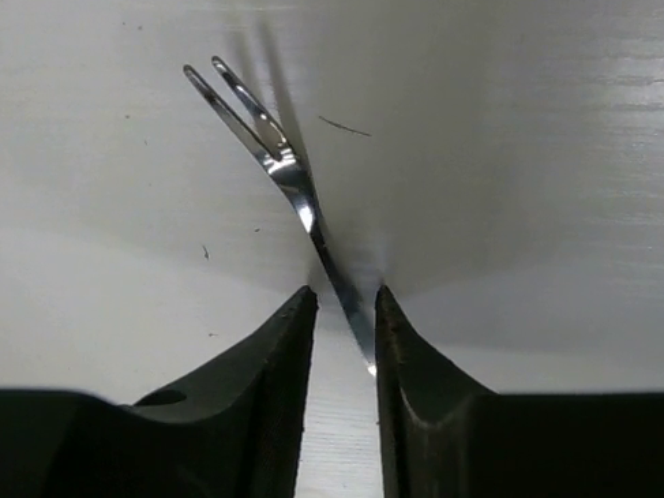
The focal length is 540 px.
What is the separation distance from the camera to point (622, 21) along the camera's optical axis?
8.8 cm

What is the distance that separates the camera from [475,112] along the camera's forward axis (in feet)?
0.34

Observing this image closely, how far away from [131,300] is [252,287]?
4.0cm

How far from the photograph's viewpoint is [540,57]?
95 mm

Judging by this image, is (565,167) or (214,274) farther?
(214,274)

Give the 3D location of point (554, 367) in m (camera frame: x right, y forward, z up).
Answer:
(0.068, 0.160, -0.036)

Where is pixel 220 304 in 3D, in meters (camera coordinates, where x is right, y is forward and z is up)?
(-0.033, 0.160, -0.016)

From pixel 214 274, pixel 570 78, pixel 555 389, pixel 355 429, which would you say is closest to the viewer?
pixel 570 78

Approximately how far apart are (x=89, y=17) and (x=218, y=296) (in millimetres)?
81

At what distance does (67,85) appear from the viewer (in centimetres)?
11.4

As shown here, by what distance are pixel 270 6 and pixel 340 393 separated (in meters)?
0.13

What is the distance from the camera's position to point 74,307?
17.2 centimetres

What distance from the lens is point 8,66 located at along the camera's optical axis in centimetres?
11.3

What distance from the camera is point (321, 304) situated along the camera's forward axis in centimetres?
15.4

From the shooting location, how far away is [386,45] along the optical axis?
3.85 inches

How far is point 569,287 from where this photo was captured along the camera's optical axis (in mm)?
135

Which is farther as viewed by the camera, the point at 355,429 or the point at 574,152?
the point at 355,429

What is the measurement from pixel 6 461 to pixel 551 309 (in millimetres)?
134

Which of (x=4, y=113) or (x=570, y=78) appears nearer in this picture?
(x=570, y=78)

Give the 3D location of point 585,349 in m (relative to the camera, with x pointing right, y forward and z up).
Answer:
(0.074, 0.152, -0.029)

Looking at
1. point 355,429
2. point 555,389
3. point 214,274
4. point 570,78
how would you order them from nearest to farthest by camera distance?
point 570,78, point 214,274, point 555,389, point 355,429

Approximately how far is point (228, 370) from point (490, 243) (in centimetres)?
7.1

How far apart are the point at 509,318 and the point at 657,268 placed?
0.130 feet
